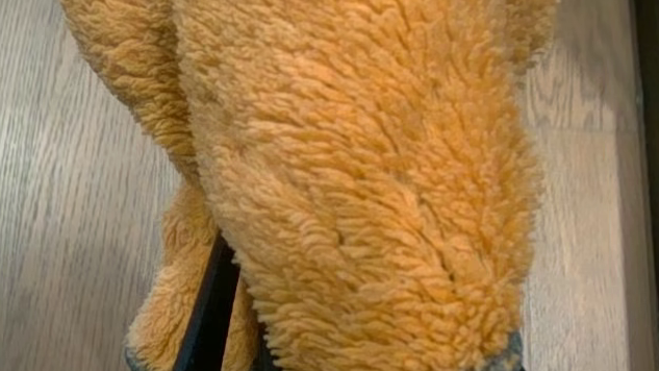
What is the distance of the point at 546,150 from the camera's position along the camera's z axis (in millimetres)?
725

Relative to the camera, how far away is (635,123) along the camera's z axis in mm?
751

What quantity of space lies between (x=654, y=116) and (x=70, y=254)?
2.000 feet

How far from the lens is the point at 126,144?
678mm

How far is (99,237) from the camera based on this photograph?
2.131 feet

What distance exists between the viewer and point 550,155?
724 mm

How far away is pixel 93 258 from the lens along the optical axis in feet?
2.110

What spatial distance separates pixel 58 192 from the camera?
658 mm

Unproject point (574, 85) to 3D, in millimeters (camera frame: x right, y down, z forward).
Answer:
(261, -108, 754)

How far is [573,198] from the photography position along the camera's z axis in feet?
2.349

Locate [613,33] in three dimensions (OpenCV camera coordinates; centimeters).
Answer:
(31.2, -16.8, 78.0)
